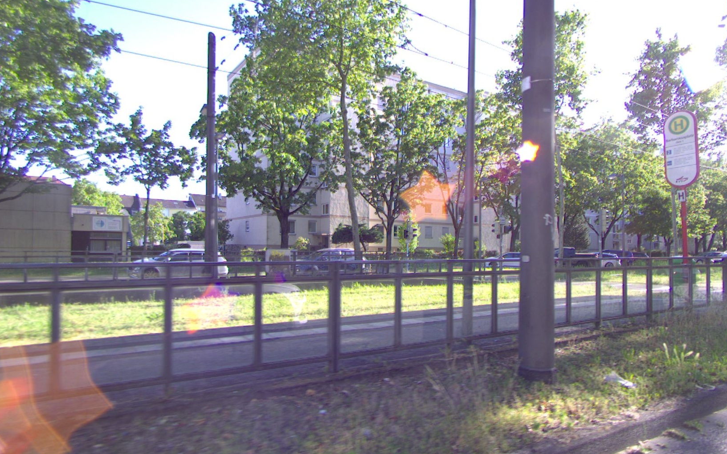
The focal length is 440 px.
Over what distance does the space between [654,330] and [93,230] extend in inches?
1434

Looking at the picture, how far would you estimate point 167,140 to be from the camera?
28.0 m

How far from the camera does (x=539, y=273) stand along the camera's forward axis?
426 cm

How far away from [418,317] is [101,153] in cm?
2908

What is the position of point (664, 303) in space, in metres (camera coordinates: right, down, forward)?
(4.80, 1.18, 7.22)

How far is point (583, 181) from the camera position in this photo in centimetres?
4112

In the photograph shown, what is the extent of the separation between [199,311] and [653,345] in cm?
742

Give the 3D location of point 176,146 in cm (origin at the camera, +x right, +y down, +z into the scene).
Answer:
(-1130, -465, 2605)

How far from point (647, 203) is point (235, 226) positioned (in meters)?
44.2

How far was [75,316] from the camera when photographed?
294 inches

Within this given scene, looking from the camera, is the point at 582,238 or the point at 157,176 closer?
the point at 157,176

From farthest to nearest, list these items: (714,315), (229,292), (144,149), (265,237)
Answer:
(265,237) → (144,149) → (229,292) → (714,315)

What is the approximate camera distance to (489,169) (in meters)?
48.1

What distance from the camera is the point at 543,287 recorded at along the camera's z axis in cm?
425

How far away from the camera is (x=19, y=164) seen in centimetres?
2573

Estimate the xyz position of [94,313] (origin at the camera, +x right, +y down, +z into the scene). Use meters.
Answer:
(-5.27, 1.63, 8.28)

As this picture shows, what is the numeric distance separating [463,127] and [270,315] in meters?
4.90

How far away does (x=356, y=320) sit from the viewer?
6012 millimetres

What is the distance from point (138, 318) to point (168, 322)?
1.98 feet

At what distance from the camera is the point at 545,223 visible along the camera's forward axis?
14.1 feet

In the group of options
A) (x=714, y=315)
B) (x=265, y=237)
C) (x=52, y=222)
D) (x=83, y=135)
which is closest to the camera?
(x=714, y=315)

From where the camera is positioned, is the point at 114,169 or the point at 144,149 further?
the point at 114,169
